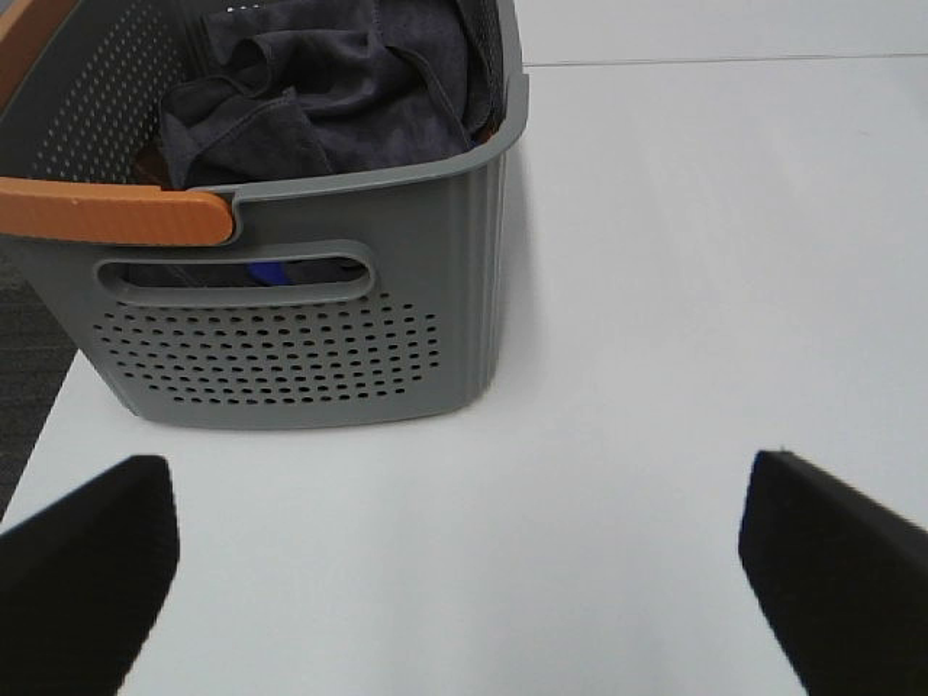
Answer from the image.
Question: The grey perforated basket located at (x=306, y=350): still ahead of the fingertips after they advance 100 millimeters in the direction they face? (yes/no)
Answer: yes

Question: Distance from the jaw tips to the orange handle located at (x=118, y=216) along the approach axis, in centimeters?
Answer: 17.4 centimeters

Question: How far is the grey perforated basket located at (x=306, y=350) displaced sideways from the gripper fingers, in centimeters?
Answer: 7.5 centimeters left

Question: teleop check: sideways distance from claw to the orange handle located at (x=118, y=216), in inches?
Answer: 5.1 inches left

